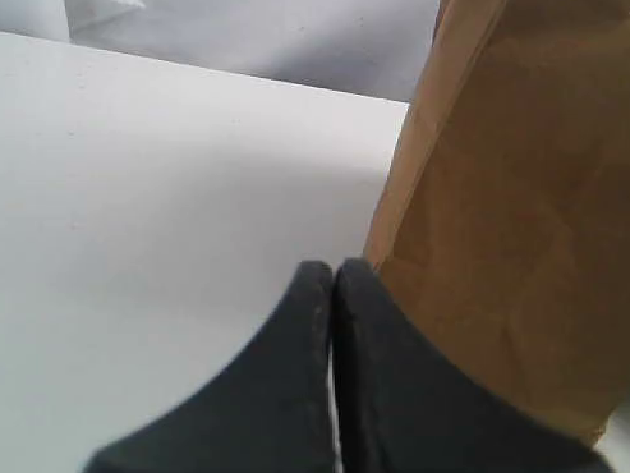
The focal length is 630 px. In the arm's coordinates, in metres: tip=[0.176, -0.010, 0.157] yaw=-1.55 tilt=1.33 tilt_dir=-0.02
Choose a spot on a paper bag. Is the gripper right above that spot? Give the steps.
Paper bag: pixel (564, 166)
Spot straight below the gripper: below the image
Error right in the image ≈ 0.096 m
Error up in the image ≈ 0.120 m
Image right, in the arm's axes = (cos(yaw), sin(yaw)) = (cos(-1.55), sin(-1.55)) = (0.021, -1.000)
Image up, in the arm's axes = (-sin(yaw), cos(yaw)) = (1.000, 0.021)
Move = error right × image right + error up × image up = 0.096 × (0.021, -1.000) + 0.120 × (1.000, 0.021) = (0.122, -0.093) m
Target = tip + move = (0.176, -0.010) + (0.122, -0.093) = (0.298, -0.103) m
Length of the move = √(0.122² + (-0.093)²) = 0.153 m
Lined up (within 0.02 m)? 0.153 ≥ 0.02, so no
